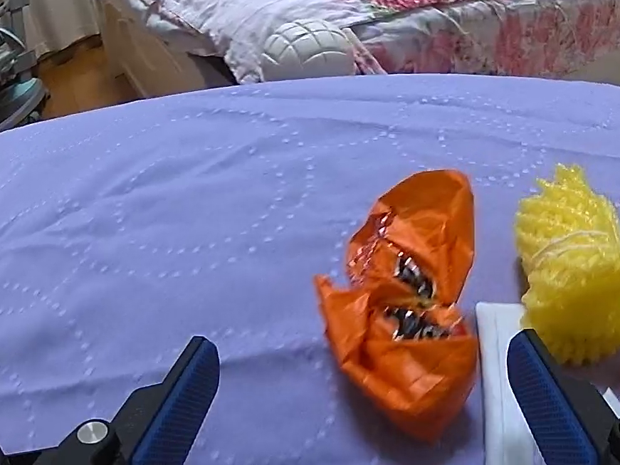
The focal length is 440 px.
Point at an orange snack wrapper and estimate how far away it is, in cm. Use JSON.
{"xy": [397, 335], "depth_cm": 13.7}
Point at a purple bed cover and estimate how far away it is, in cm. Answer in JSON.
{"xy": [45, 268], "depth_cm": 19.6}
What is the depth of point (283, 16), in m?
0.415
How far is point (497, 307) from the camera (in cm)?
17.8
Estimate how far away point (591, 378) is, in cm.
15.4
